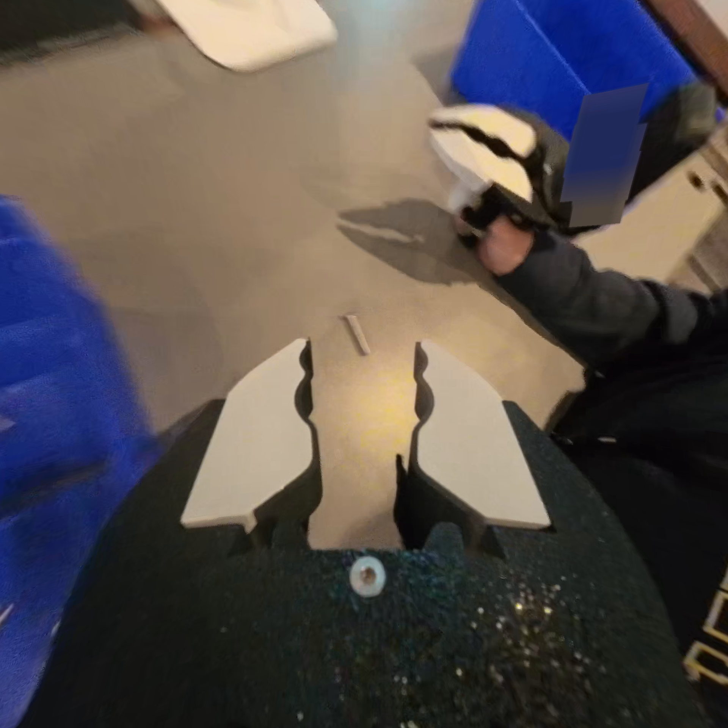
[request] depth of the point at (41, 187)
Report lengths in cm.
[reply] 25.2 cm
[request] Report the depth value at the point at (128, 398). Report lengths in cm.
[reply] 23.4 cm
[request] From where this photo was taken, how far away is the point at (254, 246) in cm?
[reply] 29.1 cm
